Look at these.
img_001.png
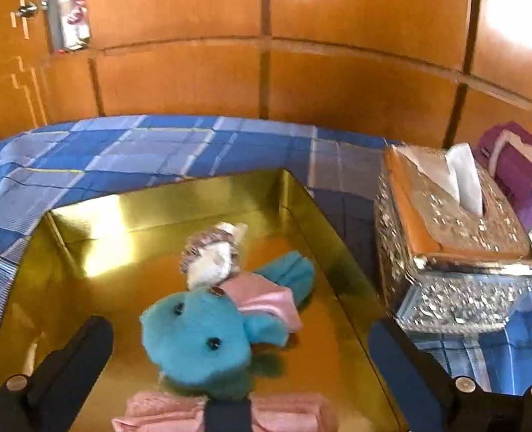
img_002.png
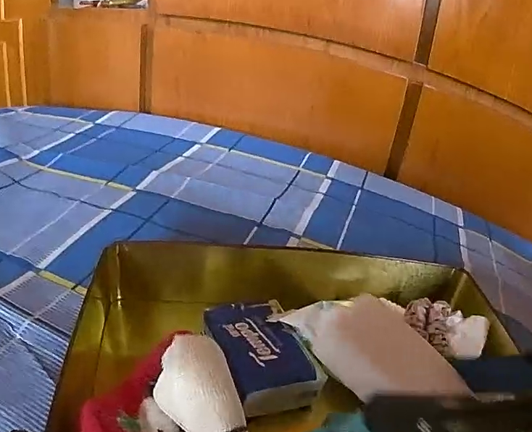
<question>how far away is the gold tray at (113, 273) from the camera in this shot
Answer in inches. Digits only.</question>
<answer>11.4</answer>
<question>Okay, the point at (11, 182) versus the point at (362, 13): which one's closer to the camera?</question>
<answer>point at (11, 182)</answer>
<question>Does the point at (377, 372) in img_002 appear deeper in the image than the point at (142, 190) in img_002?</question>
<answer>nope</answer>
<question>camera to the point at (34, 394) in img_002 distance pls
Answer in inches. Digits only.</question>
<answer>8.7</answer>
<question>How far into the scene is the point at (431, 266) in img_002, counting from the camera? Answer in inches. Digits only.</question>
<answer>13.0</answer>
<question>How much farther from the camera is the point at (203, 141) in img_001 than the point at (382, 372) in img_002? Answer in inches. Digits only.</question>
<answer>11.9</answer>
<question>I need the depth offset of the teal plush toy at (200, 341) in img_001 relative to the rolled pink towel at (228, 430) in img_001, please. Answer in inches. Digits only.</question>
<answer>1.3</answer>
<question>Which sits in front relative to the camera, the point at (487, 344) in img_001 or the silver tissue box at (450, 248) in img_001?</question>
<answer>silver tissue box at (450, 248) in img_001</answer>
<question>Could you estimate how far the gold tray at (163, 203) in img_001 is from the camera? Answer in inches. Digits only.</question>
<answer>12.4</answer>
